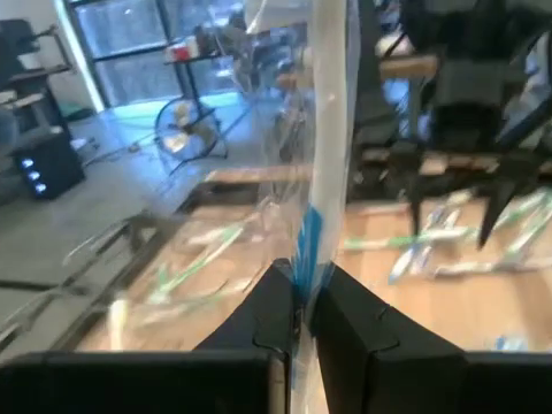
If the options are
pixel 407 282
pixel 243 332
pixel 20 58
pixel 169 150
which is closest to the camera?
pixel 243 332

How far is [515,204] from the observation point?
1.923 ft

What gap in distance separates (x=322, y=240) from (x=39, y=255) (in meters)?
2.965

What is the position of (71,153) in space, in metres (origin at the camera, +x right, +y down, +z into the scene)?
(-2.028, -0.530, 3.663)

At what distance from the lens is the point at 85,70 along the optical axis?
5031 mm

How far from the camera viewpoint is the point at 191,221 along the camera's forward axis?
735 mm

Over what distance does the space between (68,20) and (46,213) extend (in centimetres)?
306.0

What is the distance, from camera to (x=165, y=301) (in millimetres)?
533

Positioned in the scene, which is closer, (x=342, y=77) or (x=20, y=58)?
(x=342, y=77)

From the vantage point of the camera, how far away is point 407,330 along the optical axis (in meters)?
0.065

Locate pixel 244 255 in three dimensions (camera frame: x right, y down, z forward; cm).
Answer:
(-5.2, 8.0, 61.0)

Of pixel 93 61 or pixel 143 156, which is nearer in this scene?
pixel 143 156

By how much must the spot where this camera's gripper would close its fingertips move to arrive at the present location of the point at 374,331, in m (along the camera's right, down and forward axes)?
(0.008, 0.001, -0.045)

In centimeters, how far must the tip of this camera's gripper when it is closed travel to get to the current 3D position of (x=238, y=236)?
55.5

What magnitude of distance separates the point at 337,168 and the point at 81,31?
5.997m

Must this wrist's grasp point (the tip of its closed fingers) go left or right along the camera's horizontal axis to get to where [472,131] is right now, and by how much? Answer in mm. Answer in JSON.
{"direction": "right", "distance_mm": 158}

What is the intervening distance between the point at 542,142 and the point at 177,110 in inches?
138.68

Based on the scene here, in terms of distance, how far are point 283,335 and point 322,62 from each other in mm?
57

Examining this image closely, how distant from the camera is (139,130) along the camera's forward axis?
4516 mm

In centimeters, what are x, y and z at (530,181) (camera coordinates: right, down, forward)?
(21.1, -2.1, 30.8)

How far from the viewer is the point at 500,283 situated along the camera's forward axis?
1.495 ft

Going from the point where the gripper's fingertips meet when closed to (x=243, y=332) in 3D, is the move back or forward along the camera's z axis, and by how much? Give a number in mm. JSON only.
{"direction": "back", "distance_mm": 46}

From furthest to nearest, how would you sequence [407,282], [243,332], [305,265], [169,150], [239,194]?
[169,150] > [239,194] > [407,282] > [305,265] > [243,332]

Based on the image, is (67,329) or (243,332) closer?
(243,332)

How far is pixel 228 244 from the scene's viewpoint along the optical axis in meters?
0.639

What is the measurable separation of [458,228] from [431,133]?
0.283 m

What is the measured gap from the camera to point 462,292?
17.91 inches
